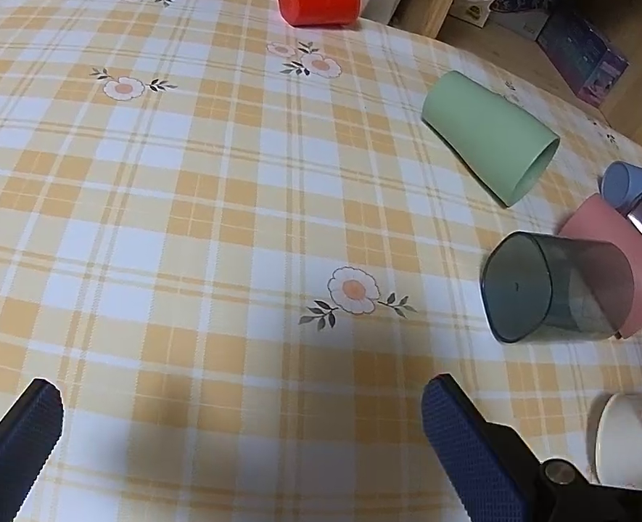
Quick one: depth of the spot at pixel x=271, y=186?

The distance from the camera to the spot at pixel x=271, y=186 is 27.2 cm.

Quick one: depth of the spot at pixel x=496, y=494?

The distance from the camera to the spot at pixel x=496, y=494 is 7.5 cm.

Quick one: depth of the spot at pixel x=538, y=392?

The distance from the camera to the spot at pixel x=538, y=392 is 25.3 cm.

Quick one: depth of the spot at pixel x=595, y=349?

The distance from the camera to the spot at pixel x=595, y=349 is 29.1 cm.

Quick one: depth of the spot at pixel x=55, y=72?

The distance from the camera to the spot at pixel x=55, y=72 is 27.4 cm.

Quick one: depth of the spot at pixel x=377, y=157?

The distance from the camera to the spot at pixel x=377, y=157 is 32.0 cm.

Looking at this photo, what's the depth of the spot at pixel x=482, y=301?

The camera is separated from the spot at pixel x=482, y=301 by 27.7 cm.

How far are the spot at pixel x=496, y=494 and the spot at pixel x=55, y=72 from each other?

The direct distance between the spot at pixel x=496, y=494 and the spot at pixel x=55, y=72 works out to 36.0 cm.

